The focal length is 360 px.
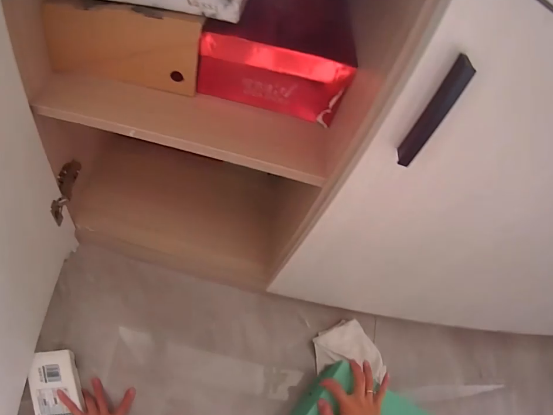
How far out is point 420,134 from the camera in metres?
0.294

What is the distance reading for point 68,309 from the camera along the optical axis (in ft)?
2.024

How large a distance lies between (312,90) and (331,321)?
1.676ft

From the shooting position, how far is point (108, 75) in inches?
16.32

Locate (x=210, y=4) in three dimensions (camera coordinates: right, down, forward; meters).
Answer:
(-0.064, -0.219, 0.341)

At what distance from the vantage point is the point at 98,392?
53.3 cm

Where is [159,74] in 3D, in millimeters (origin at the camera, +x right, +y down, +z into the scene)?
(-142, -165, 409)

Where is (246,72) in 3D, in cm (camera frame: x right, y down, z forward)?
(-3.3, -16.5, 42.1)

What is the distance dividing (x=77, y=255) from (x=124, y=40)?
1.587 feet

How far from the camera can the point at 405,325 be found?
764mm

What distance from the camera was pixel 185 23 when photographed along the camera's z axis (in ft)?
1.135

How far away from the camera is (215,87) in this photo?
0.437m

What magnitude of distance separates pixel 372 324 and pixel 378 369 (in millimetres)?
114

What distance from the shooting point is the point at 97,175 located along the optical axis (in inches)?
23.15

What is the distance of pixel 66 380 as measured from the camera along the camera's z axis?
0.491m
